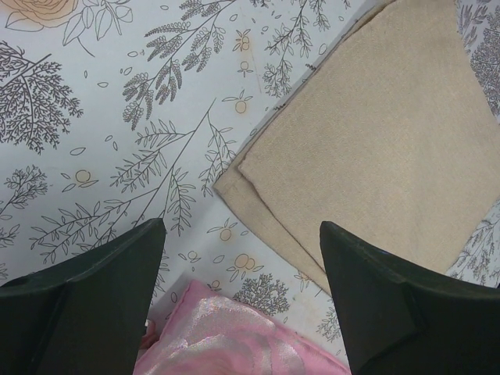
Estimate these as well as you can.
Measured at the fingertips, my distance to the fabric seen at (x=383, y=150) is 181 millimetres.
